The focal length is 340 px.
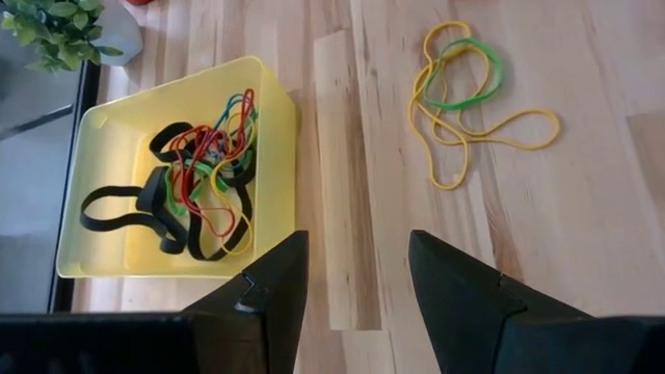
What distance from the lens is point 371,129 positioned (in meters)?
0.294

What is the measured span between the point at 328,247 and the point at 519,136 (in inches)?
6.69

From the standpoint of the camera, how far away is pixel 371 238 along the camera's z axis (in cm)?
27.2

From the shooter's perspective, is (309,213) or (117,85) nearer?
(309,213)

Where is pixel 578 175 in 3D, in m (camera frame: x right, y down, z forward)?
(0.162, -0.010, 0.221)

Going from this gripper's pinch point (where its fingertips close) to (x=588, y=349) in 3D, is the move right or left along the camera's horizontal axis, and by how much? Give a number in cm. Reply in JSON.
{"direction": "right", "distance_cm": 2.2}

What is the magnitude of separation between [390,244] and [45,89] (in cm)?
330.0

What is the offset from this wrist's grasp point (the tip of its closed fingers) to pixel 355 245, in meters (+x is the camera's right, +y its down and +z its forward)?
(0.007, 0.027, 0.167)

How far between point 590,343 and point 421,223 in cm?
21.9

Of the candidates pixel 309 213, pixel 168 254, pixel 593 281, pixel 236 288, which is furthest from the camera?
pixel 168 254

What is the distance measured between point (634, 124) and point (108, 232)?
49.2 centimetres

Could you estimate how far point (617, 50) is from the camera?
0.228 meters

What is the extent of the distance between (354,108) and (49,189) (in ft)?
8.964

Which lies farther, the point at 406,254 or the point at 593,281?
the point at 406,254

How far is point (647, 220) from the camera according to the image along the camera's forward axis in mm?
201

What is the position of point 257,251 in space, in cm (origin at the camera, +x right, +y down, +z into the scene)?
(-5.6, 4.5, 24.2)

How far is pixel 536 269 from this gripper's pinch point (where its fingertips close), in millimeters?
168

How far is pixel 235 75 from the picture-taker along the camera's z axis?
30.9 cm

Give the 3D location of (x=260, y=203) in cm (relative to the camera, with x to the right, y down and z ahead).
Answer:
(-5.7, 1.0, 25.6)

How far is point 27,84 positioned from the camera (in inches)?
105.67

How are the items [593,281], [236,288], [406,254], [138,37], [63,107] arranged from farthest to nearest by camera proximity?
[63,107]
[138,37]
[406,254]
[593,281]
[236,288]

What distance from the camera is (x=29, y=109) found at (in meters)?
2.579

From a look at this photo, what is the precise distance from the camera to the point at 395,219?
0.267m

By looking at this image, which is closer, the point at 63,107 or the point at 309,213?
the point at 309,213

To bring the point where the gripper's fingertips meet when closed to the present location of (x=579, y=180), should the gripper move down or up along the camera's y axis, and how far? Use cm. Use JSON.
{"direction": "up", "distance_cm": 2.5}

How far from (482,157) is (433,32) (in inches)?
4.76

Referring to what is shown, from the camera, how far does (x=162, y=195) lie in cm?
37.2
